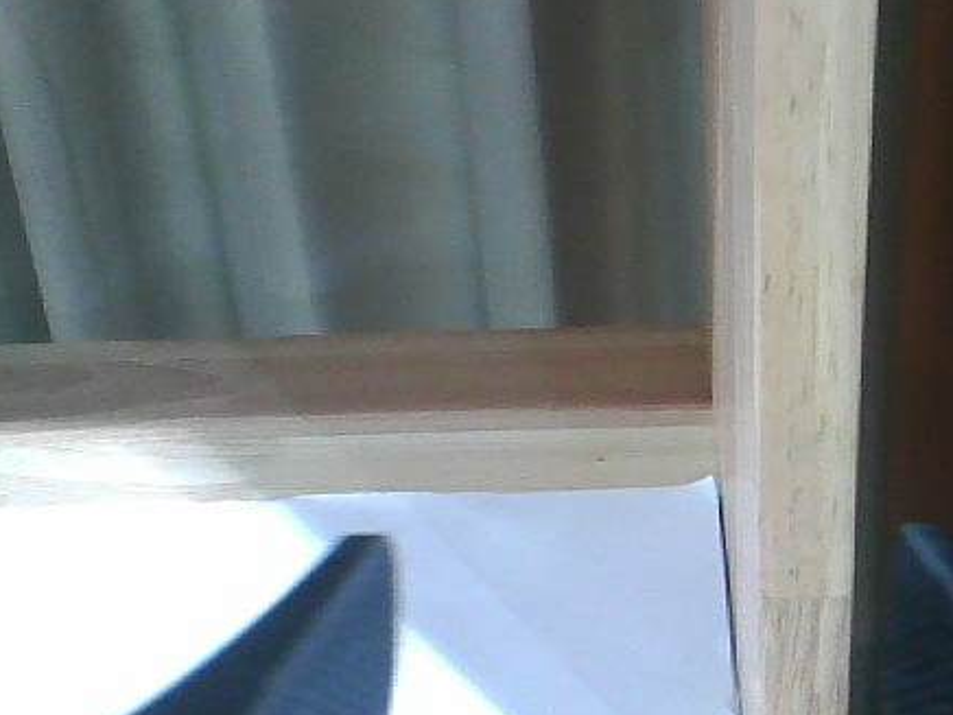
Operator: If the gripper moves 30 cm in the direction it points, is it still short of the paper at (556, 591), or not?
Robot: No.
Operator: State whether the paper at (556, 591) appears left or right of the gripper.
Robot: Left.
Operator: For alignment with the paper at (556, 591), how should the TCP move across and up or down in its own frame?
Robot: 2.4 cm to the left, 11.9 cm down.
